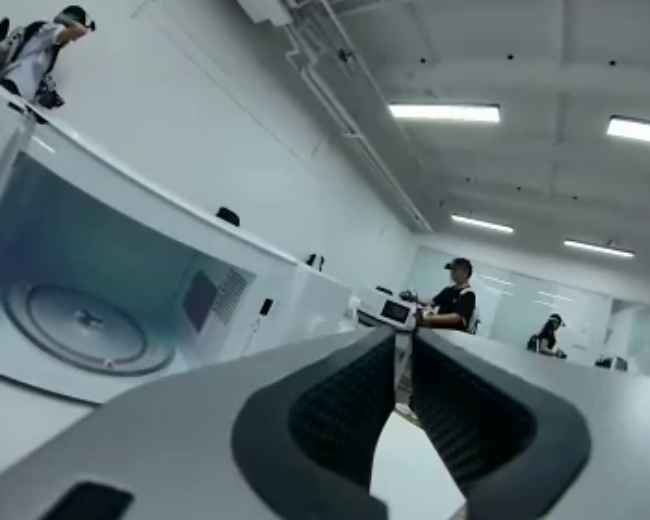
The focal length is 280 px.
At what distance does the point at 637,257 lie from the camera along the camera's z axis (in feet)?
10.926

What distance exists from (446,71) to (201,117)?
2.731m

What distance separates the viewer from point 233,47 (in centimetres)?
239.9

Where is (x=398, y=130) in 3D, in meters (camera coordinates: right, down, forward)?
(1.059, -1.959, 3.854)

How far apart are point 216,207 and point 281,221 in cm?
90.1

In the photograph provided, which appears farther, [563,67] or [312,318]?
[563,67]

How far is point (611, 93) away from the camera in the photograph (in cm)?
148.1

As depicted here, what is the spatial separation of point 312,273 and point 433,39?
3.127m

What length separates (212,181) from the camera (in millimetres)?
2951

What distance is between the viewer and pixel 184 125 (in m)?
2.514

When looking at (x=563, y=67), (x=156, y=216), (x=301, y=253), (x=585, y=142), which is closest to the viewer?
(x=156, y=216)

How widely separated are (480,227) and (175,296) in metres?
6.084

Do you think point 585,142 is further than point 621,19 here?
Yes

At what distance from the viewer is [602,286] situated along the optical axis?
3.733 meters

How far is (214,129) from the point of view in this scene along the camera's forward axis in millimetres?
2713

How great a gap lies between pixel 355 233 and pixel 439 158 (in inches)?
79.98

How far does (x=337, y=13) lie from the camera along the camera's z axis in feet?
7.497

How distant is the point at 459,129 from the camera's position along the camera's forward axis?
340.3cm

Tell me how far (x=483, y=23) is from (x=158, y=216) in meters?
2.988

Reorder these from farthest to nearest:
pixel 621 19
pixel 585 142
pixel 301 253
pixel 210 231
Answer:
pixel 301 253
pixel 585 142
pixel 621 19
pixel 210 231

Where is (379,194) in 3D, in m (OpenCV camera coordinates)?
(0.976, -1.198, 4.977)

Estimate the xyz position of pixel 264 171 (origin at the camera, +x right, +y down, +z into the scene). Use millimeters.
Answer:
(-749, -1022, 3310)

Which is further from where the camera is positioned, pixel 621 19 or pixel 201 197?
pixel 201 197
